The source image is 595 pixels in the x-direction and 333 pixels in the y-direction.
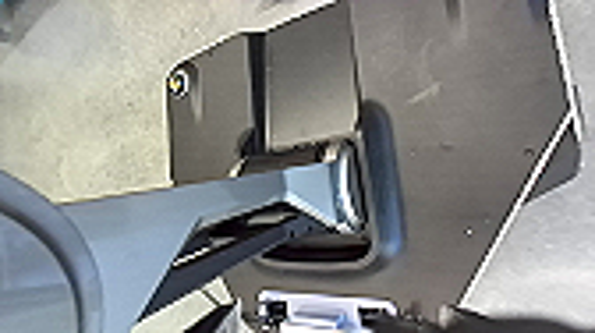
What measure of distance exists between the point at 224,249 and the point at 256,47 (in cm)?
44.7

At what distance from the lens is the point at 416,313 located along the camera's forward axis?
390 millimetres

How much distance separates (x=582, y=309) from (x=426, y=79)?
0.53m

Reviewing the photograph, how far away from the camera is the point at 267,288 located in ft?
1.71

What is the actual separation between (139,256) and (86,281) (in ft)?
0.10

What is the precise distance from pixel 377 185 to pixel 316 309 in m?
0.21

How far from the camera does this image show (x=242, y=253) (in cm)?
26.2

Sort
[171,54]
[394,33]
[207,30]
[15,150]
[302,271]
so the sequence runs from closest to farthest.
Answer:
[394,33], [302,271], [207,30], [171,54], [15,150]

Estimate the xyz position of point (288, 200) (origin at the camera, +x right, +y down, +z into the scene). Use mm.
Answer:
(-8, 33, 317)

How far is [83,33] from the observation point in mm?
1278

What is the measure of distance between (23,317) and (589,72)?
76.4 cm

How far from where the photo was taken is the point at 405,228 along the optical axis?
400mm

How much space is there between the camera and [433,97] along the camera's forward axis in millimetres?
403

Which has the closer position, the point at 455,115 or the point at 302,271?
the point at 455,115

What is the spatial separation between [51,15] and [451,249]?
5.792 ft

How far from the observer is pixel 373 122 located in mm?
423

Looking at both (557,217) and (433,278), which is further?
(557,217)

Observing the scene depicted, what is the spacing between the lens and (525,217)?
60.1 cm

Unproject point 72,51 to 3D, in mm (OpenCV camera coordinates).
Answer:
(-930, -479, 1325)

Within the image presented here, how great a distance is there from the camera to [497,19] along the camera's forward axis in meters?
0.38

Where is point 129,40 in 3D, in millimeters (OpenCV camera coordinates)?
(-597, -450, 1140)

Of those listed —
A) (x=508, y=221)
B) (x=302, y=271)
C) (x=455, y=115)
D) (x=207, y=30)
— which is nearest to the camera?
(x=508, y=221)

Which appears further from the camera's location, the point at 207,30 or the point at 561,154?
the point at 207,30
